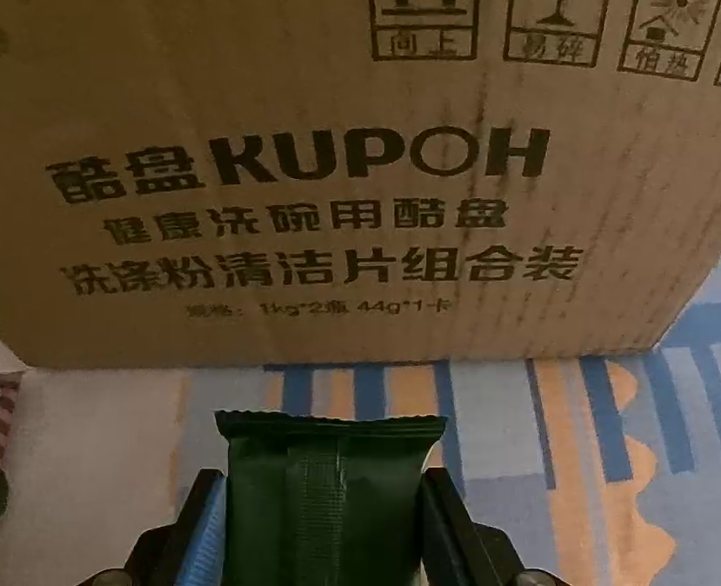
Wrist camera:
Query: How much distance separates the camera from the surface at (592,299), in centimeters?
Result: 13.8 centimeters.
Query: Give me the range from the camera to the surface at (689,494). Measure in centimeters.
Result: 13.9 centimeters.
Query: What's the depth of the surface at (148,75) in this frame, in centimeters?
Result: 8.4 centimeters.
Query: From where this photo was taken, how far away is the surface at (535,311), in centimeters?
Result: 14.3 centimeters.
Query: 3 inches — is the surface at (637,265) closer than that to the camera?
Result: No.
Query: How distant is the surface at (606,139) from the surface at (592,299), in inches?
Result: 2.2 inches.
